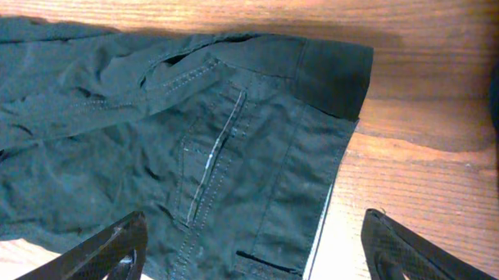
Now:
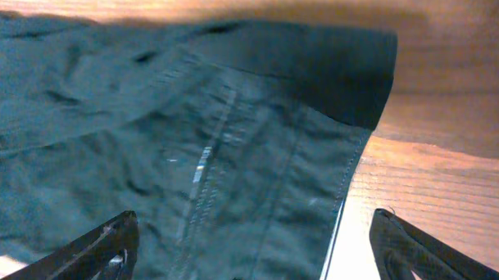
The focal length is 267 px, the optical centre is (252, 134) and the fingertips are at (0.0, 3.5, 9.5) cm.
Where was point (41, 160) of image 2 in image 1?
[65, 149]
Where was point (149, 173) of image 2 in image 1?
[165, 161]
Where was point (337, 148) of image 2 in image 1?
[327, 141]
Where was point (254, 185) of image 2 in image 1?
[257, 171]
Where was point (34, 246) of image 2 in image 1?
[52, 228]
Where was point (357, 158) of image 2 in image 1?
[343, 150]
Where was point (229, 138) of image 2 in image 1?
[237, 132]
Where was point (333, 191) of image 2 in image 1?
[323, 178]
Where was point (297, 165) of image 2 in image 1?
[293, 155]
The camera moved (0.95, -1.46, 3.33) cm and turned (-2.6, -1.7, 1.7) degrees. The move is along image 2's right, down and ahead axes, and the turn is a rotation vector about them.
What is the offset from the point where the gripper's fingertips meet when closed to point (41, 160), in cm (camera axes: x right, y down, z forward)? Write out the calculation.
Same point in image 1: (65, 149)
Lens distortion: small
Without the rotation = (65, 149) rotated by (2.6, 1.7, -1.7) degrees = (77, 142)
Shift in x = 77 - 41 = 36 px
Pixels from centre = 77 - 252 = -175 px
Depth = (focal length * move right - pixels from centre * move ahead) / shift = (267 * 0.95 - (-175) * 3.33) / 36 = (253.65 - (-582.75)) / 36 = 836.4 / 36 = 23.2 cm
Right of the camera ~ -18.6 cm
Down from the camera ~ 2.3 cm
Offset = (right, down, depth) - fingertips = (-18.6, 2.3, 23.2) - (0.0, 3.5, 9.5) = (-18.6, -1.2, 13.7) cm
Would the fingertips close on that exact spot? no
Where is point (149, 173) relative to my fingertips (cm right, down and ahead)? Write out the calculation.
Same point in image 1: (165, 161)
Lens distortion: small
Without the rotation = (165, 161) rotated by (2.6, 1.7, -1.7) degrees = (175, 151)
Shift in x = 175 - 149 = 26 px
Pixels from centre = 175 - 252 = -77 px
Depth = (focal length * move right - pixels from centre * move ahead) / shift = (267 * 0.95 - (-77) * 3.33) / 26 = (253.65 - (-256.41)) / 26 = 510.06 / 26 = 19.6 cm
Right of the camera = (x - centre x) * depth / focal length = (149 - 252) * 19.6 / 267 = -7.6 cm
Down from the camera = (y - centre y) * depth / focal length = (173 - 134) * 19.6 / 267 = 2.9 cm
Offset = (right, down, depth) - fingertips = (-7.6, 2.9, 19.6) - (0.0, 3.5, 9.5) = (-7.6, -0.6, 10.1) cm
Would the fingertips close on that exact spot? no
